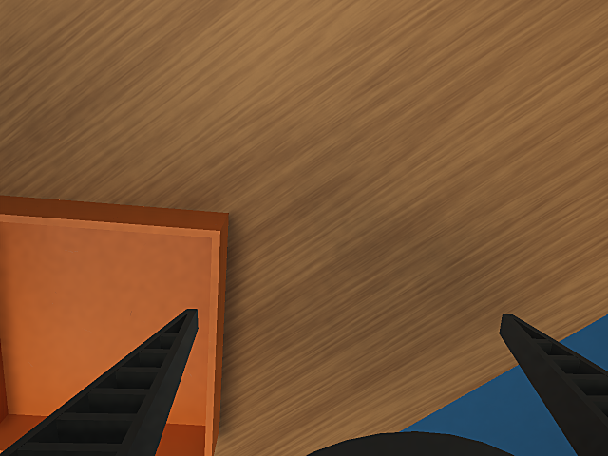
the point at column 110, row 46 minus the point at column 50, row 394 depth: -6.1 centimetres
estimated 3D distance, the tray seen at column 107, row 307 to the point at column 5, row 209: 8.4 centimetres
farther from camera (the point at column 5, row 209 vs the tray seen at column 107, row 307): The tray seen at column 107, row 307
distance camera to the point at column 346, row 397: 33.7 centimetres
